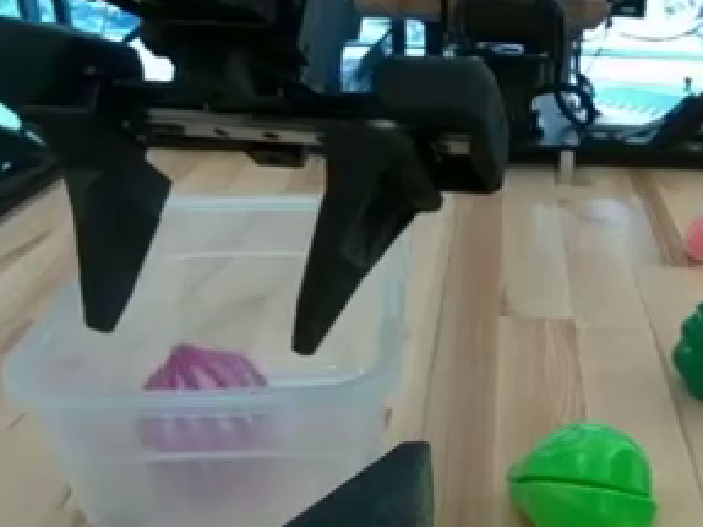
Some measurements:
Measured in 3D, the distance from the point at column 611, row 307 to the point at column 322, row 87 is 10.0 inches.
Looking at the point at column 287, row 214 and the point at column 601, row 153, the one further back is the point at column 601, row 153.
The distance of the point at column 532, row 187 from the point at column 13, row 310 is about 15.4 inches.
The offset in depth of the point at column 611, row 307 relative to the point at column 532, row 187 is -7.7 inches.
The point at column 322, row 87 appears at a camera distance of 11.6 inches.
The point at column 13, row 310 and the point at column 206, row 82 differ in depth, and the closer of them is the point at column 206, row 82.
